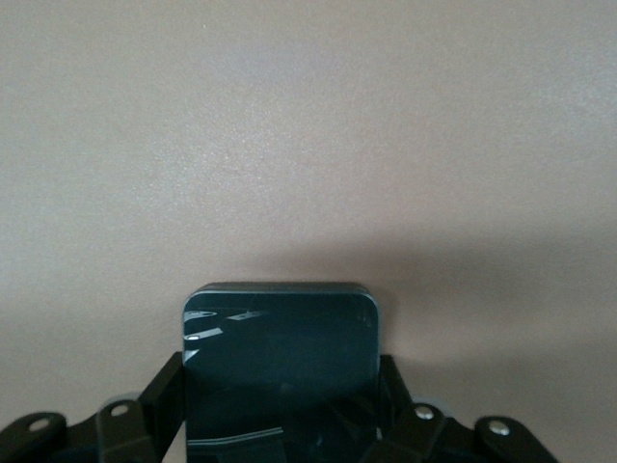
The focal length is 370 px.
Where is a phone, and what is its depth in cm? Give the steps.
Pixel: (281, 356)
Edge pixels: (185, 372), (378, 372)
Size in pixels = 378 - 185 = 193 px
Physical size: about 6.9 cm
Depth = focal length * physical size / size in pixels = 370 * 6.9 / 193 = 13.2 cm
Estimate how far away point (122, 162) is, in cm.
15.6
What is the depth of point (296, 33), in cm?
14.8
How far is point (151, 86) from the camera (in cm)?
15.4
